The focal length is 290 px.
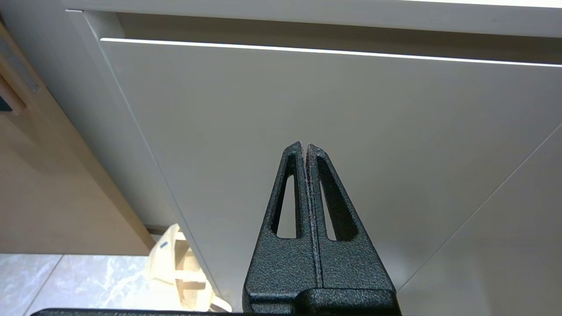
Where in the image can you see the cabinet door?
(351, 109)

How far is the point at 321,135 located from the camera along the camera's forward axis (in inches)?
8.77
